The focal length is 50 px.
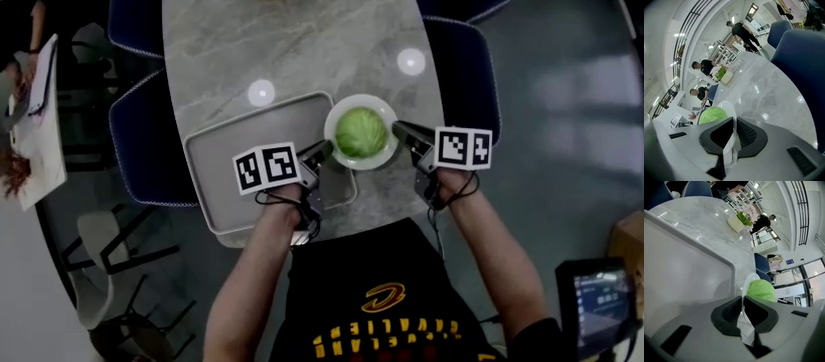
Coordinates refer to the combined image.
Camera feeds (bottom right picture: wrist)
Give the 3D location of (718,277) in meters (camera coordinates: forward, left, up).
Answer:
(0.154, 0.048, -0.017)

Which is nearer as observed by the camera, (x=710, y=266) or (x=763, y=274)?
(x=710, y=266)

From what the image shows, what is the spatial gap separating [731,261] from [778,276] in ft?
11.344

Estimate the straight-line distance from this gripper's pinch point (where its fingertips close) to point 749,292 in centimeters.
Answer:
2.0

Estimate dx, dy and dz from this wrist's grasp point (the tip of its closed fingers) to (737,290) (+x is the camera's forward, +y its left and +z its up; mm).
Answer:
(108, 15, -27)

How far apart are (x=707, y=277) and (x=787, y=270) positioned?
369.4 centimetres

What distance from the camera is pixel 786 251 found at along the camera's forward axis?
2319mm

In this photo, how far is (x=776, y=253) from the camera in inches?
109.19

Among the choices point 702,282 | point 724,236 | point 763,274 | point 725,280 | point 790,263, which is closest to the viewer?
point 702,282

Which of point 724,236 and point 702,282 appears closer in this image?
point 702,282

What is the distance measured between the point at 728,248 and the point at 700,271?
165mm

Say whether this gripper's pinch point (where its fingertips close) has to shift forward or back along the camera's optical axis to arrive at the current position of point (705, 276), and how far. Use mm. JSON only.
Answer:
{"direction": "forward", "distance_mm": 22}

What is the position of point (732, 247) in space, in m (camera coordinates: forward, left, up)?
(0.269, 0.011, 0.130)

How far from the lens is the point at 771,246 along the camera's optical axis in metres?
2.875

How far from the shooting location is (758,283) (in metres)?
0.126

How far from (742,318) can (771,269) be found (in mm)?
3213

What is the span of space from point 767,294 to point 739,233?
18.20 inches

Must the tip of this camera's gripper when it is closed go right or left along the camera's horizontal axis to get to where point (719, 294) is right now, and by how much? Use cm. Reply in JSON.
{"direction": "left", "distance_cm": 6.7}

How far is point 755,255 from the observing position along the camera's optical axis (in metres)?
0.824

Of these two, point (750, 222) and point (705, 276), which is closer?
point (705, 276)

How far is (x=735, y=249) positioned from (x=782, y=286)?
3.470 metres

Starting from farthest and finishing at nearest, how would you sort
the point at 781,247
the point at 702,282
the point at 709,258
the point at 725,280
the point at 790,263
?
the point at 781,247 > the point at 790,263 > the point at 725,280 > the point at 709,258 > the point at 702,282

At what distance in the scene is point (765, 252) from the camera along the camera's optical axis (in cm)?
327.7

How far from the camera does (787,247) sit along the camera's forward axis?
90.80 inches

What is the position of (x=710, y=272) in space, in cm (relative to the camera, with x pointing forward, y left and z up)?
(14.0, 6.6, -0.1)

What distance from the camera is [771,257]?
266.4 cm

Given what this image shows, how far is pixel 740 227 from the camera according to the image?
1.014 feet
